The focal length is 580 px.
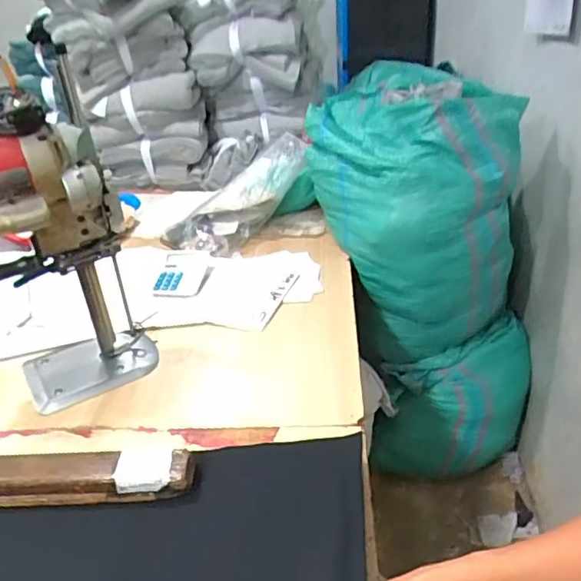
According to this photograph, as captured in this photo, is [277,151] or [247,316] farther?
[277,151]

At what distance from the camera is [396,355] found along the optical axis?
1.652 meters

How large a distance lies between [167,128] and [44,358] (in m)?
1.083

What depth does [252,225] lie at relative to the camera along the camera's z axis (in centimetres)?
165.9

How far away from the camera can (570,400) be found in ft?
5.007

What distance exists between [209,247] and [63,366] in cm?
57.0

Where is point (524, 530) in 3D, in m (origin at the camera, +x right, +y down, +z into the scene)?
(0.703, 0.722, 1.735)

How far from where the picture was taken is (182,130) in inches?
81.61

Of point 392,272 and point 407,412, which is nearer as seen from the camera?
point 392,272

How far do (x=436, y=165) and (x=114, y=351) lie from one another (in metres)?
0.831

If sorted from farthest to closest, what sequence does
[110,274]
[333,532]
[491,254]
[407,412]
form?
[407,412]
[491,254]
[110,274]
[333,532]

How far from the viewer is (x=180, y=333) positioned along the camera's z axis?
1286mm

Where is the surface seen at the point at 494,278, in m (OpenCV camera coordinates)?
(0.557, -0.033, 1.575)

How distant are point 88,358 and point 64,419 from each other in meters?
0.176

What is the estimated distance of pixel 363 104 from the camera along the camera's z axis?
58.73 inches

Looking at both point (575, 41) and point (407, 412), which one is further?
point (407, 412)

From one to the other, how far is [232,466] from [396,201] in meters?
0.752

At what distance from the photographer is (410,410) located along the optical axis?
173.1cm

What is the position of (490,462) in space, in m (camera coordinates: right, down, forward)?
(0.645, 0.553, 1.859)

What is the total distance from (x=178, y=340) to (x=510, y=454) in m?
1.201

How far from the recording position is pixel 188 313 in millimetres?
1341

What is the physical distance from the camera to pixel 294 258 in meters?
1.539

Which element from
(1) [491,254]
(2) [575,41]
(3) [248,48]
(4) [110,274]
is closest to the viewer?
(4) [110,274]
